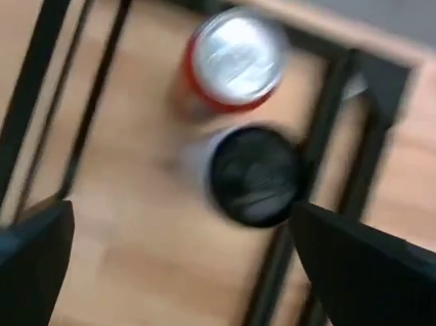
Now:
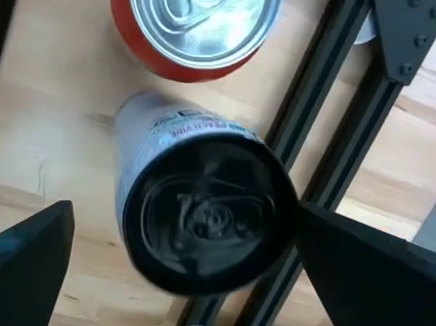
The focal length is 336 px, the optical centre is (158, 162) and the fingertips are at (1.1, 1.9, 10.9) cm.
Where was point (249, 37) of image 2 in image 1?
[267, 82]
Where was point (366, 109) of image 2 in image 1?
[371, 142]
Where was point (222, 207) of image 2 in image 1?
[262, 169]
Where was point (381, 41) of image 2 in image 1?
[372, 91]
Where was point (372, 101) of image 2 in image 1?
[374, 135]
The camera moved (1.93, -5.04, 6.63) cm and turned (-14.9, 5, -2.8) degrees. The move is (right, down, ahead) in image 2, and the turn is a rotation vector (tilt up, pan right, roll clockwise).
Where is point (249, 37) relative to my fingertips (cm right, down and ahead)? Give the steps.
In image 1: (267, 82)
Lens distortion: small
Without the rotation = (267, 82) rotated by (14.9, -5, 2.8) degrees = (251, -10)
Shift in y = -10 - 37 = -47 px
Pixels from centre = -10 - 162 = -172 px
Depth = (focal length * move down - pixels from centre * move ahead) / shift = (336 * (-5.04) - (-172) * 6.63) / (-47) = (-1693.44 - (-1140.36)) / (-47) = -553.08 / (-47) = 11.8 cm
Right of the camera = (x - centre x) * depth / focal length = (249 - 158) * 11.8 / 336 = 3.2 cm
Down from the camera = (y - centre y) * depth / focal length = (37 - 162) * 11.8 / 336 = -4.4 cm
From the fingertips = (right, down, depth) - fingertips = (3.2, -4.4, 11.8) - (1.1, 1.9, 10.9) = (2.1, -6.3, 0.9) cm
Is that point where the fingertips would close? no
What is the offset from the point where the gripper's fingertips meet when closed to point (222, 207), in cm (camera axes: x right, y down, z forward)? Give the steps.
In image 1: (262, 169)
Lens distortion: small
Without the rotation = (262, 169) rotated by (14.9, -5, 2.8) degrees = (235, 85)
Shift in y = 85 - 207 = -122 px
Pixels from centre = 85 - 162 = -77 px
Depth = (focal length * move down - pixels from centre * move ahead) / shift = (336 * (-5.04) - (-77) * 6.63) / (-122) = (-1693.44 - (-510.51)) / (-122) = -1182.93 / (-122) = 9.7 cm
Right of the camera = (x - centre x) * depth / focal length = (222 - 158) * 9.7 / 336 = 1.8 cm
Down from the camera = (y - centre y) * depth / focal length = (207 - 162) * 9.7 / 336 = 1.3 cm
From the fingertips = (right, down, depth) - fingertips = (1.8, 1.3, 9.7) - (1.1, 1.9, 10.9) = (0.7, -0.6, -1.2) cm
Is that point where the fingertips would close? yes
